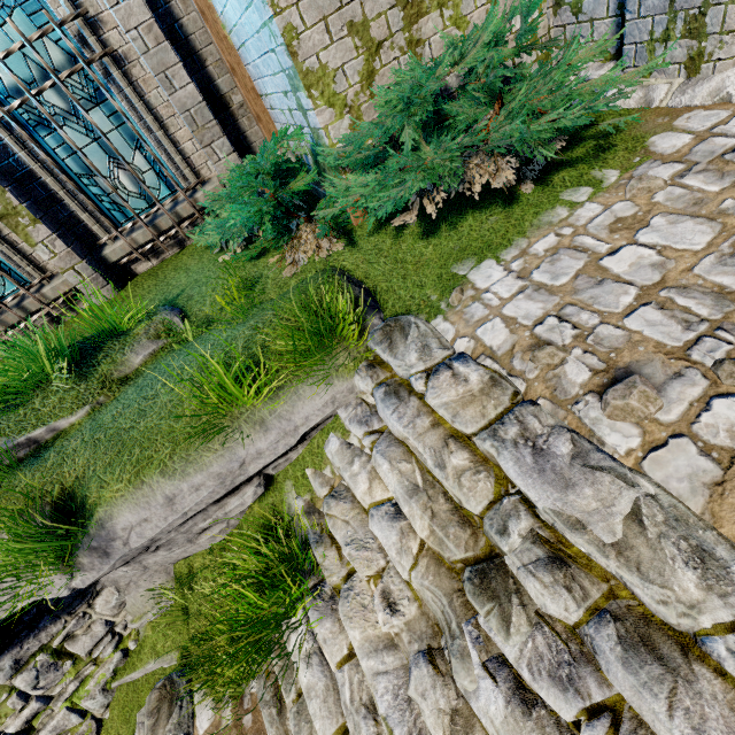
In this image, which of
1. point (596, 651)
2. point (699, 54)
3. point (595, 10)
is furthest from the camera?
point (595, 10)

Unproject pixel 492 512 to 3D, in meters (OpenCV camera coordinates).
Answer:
(0.76, 0.89, 2.24)

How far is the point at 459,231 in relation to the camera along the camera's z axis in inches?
149

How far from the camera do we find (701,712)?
1450 mm

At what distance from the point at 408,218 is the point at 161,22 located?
521cm

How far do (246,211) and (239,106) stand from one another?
9.65 ft

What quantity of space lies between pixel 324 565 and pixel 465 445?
1709 mm

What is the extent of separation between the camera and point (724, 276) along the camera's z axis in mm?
2246

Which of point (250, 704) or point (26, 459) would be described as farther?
point (26, 459)

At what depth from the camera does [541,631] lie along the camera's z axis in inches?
76.9

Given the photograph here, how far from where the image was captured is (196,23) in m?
5.27

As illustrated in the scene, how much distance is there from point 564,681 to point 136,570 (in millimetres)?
4510

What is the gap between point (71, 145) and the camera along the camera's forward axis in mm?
5254

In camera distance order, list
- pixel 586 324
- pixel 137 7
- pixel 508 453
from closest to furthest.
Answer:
pixel 508 453 < pixel 586 324 < pixel 137 7

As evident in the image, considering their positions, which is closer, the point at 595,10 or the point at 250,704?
the point at 250,704

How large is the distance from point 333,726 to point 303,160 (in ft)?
21.7

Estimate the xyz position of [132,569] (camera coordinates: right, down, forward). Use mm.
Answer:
(-2709, 2324, 4238)

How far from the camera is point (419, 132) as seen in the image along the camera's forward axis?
3201 millimetres

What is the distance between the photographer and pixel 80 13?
4727 mm

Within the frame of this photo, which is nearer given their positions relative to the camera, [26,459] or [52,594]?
[52,594]

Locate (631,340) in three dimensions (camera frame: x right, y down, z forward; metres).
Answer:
(1.63, -0.17, 2.27)

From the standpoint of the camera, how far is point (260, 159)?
442 centimetres

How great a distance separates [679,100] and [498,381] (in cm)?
318
